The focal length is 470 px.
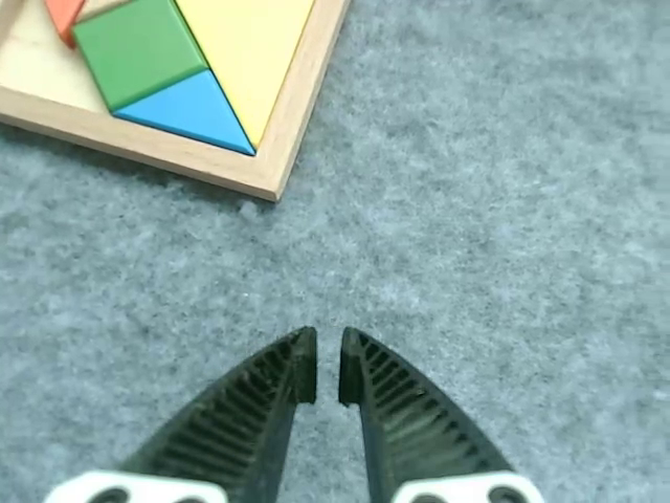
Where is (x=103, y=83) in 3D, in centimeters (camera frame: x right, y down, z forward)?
(-7.7, -5.3, 15.0)

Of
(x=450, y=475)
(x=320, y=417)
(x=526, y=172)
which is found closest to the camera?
(x=450, y=475)

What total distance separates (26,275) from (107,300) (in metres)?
0.026

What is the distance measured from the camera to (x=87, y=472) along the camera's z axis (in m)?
0.132

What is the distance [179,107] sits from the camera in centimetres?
15.0

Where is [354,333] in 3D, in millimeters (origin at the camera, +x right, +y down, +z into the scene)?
(2, 21, 122)

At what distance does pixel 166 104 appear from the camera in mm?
150

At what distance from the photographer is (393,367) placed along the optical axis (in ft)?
0.352

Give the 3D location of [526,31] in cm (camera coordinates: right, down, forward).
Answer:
(6.5, -8.0, 17.3)

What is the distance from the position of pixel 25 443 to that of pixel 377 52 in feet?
0.541

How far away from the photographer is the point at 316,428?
0.449 feet

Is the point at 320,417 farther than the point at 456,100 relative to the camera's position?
No

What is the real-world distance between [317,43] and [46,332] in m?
0.124

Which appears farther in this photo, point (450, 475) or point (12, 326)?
point (12, 326)

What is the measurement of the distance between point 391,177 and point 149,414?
0.103 m

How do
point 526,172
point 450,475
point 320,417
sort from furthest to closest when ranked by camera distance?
1. point 526,172
2. point 320,417
3. point 450,475

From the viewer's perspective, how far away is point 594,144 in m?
0.162

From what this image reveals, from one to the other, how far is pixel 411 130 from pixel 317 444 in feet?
0.343

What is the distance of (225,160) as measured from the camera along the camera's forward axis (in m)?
0.146

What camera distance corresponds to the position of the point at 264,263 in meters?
0.148

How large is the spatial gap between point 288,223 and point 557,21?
124 millimetres

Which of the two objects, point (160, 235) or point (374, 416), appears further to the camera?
point (160, 235)

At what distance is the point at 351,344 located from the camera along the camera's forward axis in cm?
11.7
